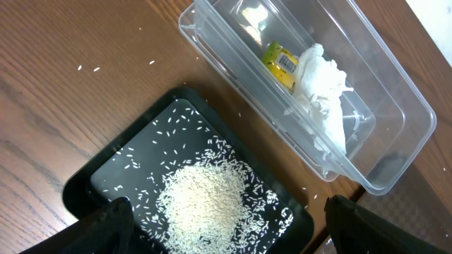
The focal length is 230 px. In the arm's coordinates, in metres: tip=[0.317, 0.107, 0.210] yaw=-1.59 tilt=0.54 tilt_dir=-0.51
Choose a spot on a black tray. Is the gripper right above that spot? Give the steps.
Black tray: pixel (102, 175)
Where the gripper would land: (181, 155)
Gap right in the image: about -0.096 m
Gap up in the image: about -0.024 m
Image right, in the arm's axes = (cos(yaw), sin(yaw)) = (cos(-1.59), sin(-1.59)) = (-0.019, -1.000)
Image up, in the arm's axes = (-sin(yaw), cos(yaw)) = (1.000, -0.019)
Move = gap right * image right + gap up * image up = -0.096 * (-0.019, -1.000) + (-0.024) * (1.000, -0.019) = (-0.022, 0.096) m
New position = tip + move = (0.317, 0.107) + (-0.022, 0.096) = (0.295, 0.203) m
Length of the move = sqrt((-0.022)^2 + 0.096^2) = 0.098 m
Lined up (within 0.02 m)? 0.098 >= 0.02, so no
